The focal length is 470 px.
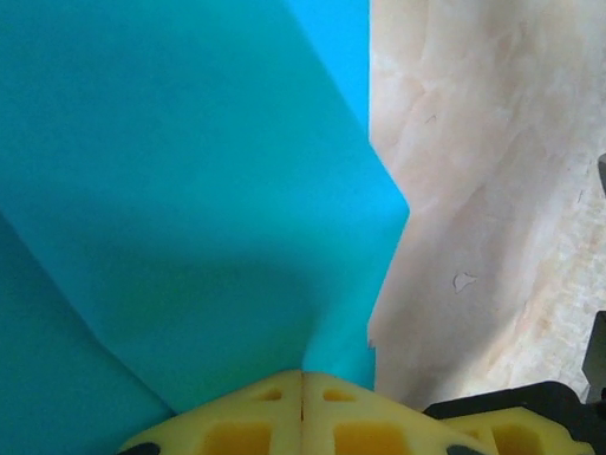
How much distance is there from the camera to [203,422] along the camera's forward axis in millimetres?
71

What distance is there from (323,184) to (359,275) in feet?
0.08

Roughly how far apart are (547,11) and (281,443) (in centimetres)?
13.9

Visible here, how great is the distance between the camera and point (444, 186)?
11.9cm

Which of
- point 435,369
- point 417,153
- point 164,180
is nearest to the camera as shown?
point 164,180

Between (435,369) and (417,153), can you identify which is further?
(435,369)

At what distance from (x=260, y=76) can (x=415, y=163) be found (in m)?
0.05

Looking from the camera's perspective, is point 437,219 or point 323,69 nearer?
point 323,69

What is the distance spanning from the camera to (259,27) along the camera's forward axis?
62 millimetres

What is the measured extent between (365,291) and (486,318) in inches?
3.59

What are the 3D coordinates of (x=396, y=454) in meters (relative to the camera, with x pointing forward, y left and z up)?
(0.072, -0.014, -0.035)

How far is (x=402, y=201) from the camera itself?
100 millimetres

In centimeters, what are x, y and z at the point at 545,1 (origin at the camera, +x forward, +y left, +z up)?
(13.2, -6.9, 6.5)

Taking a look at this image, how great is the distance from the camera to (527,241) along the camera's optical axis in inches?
7.05

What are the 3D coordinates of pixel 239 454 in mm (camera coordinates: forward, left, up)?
(73, 10, -36)

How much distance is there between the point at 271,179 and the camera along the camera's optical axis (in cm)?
7.0

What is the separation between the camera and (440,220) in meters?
0.12

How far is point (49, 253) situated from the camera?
51 millimetres

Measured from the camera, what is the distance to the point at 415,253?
11.7 cm

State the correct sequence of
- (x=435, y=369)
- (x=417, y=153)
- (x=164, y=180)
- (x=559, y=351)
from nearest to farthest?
(x=164, y=180)
(x=417, y=153)
(x=435, y=369)
(x=559, y=351)

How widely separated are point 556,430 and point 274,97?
0.327 feet

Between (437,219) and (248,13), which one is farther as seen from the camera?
(437,219)

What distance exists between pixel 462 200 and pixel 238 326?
80 mm
